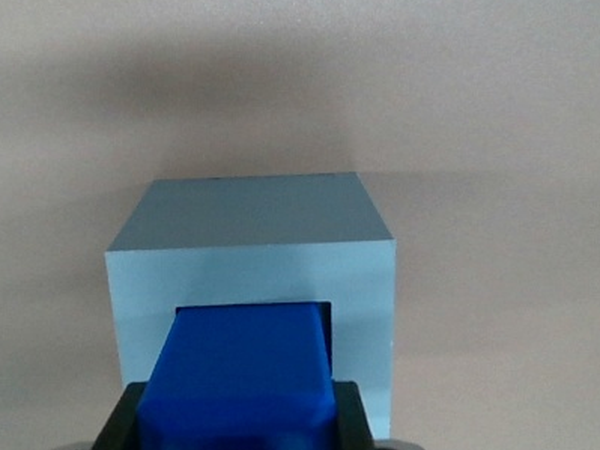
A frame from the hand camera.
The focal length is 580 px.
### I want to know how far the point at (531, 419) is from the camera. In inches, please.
12.1 in

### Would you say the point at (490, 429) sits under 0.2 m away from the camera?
No

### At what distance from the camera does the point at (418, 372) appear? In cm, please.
29.3 cm

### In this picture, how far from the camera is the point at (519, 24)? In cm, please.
23.7 cm

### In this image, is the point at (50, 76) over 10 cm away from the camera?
Yes

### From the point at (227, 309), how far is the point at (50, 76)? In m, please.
0.128 m

